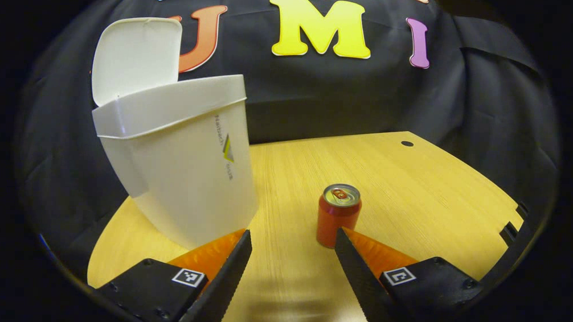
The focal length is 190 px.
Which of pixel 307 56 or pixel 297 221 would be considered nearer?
pixel 297 221

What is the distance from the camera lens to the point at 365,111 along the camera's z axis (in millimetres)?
627

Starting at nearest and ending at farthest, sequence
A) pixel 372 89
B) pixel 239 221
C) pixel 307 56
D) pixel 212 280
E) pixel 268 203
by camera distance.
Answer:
pixel 212 280, pixel 239 221, pixel 268 203, pixel 307 56, pixel 372 89

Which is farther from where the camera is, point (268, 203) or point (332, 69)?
point (332, 69)

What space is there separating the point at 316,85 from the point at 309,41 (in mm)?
174

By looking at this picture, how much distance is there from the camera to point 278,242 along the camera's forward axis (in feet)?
0.928

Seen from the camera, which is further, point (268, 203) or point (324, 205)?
point (268, 203)

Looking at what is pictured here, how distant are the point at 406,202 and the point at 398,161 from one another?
8.60 inches

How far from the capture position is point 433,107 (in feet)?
1.985

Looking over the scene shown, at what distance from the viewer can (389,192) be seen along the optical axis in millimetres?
379

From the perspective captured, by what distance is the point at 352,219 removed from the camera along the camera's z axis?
0.225 meters

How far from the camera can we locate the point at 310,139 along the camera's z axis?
0.681 meters

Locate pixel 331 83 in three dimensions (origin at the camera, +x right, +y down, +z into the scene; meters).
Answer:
(0.148, -0.293, 0.545)

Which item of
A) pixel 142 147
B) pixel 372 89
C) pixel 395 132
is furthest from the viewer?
pixel 395 132

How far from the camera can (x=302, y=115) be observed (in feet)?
1.981

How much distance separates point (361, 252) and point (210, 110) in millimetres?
213

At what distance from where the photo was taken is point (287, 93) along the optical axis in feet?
1.776

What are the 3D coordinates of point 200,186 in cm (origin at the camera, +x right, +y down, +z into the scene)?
(-10.3, 3.4, 19.9)

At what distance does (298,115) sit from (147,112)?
0.523 meters

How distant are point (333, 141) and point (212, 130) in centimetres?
52.7

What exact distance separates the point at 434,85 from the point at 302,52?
61.7 centimetres

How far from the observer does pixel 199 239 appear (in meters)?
0.216

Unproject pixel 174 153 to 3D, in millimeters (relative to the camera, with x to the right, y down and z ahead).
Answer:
(-112, -8, 157)
